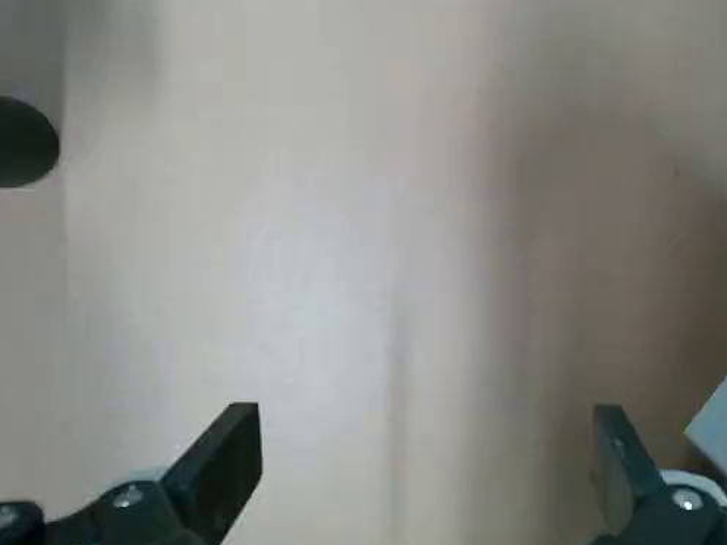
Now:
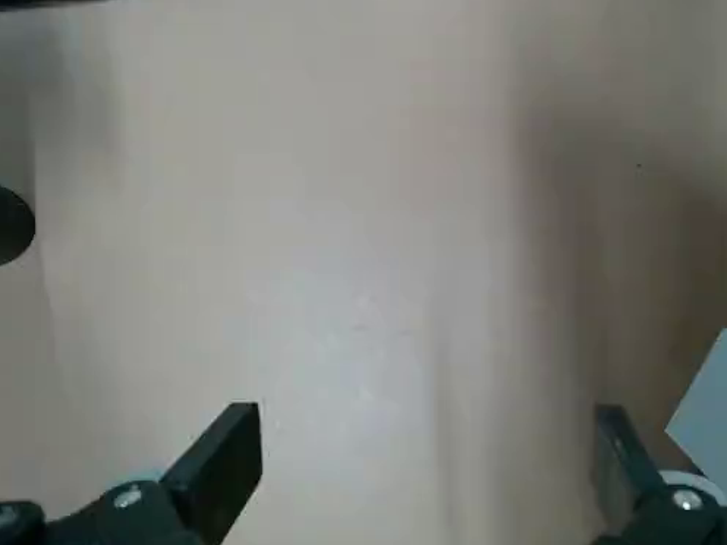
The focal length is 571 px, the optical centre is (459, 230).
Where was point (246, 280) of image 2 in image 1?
[275, 234]
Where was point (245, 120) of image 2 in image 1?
[294, 72]
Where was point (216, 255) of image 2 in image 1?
[246, 205]
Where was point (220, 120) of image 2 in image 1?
[268, 68]
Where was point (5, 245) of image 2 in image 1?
[26, 166]
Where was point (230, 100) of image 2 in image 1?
[281, 48]
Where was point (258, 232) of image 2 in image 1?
[293, 187]
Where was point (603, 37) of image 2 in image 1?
[662, 40]
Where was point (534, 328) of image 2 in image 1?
[553, 317]
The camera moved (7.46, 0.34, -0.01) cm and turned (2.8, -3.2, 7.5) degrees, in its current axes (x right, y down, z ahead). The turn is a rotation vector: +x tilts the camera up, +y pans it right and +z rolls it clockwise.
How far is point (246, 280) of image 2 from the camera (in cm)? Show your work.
Match in image 1: (275, 234)
Lens distortion: small
With the camera's turn undone = (275, 234) rotated by (-2.8, 3.2, -7.5) degrees = (313, 283)
Disparity in x = 313 − 246 = 67 px
Pixels from centre = 313 − 459 = -146 px
Depth = (focal length × move right − pixels from centre × move ahead) ÷ disparity = (571 × 7.46 − (-146) × (-0.01)) ÷ 67 = (4259.66 − 1.46) ÷ 67 = 4258.2 ÷ 67 = 63.6 cm
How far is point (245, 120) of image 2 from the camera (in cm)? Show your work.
Match in image 1: (294, 72)
Lens distortion: small
With the camera's turn undone = (294, 72) rotated by (-2.8, 3.2, -7.5) degrees = (313, 124)
Disparity in x = 313 − 245 = 68 px
Pixels from centre = 313 − 459 = -146 px
Depth = (focal length × move right − pixels from centre × move ahead) ÷ disparity = (571 × 7.46 − (-146) × (-0.01)) ÷ 68 = (4259.66 − 1.46) ÷ 68 = 4258.2 ÷ 68 = 62.6 cm
